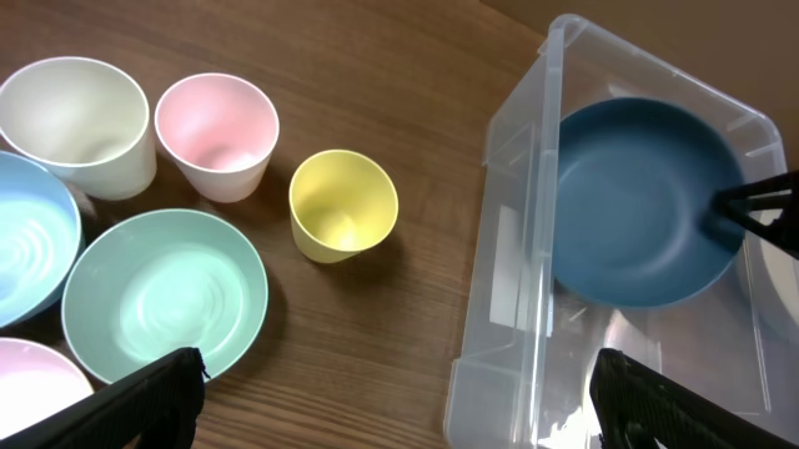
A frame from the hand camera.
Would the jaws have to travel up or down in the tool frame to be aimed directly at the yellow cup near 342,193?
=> down
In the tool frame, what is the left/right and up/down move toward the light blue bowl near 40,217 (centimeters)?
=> 25.8 centimeters to the left / 5.0 centimeters down
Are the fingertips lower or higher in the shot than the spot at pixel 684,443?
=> higher
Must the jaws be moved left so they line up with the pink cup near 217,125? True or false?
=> true
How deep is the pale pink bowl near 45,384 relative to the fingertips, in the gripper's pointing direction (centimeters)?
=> 11.5 centimeters
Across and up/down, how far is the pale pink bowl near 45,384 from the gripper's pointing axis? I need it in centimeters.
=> 22.7 centimeters to the left / 13.4 centimeters down
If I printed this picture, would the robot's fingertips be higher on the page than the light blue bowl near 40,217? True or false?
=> false
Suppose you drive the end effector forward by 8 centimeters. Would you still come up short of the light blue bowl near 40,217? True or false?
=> true
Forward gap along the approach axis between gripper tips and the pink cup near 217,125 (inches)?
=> 9.9 inches
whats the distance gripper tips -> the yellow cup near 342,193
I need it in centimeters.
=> 25.8 centimeters
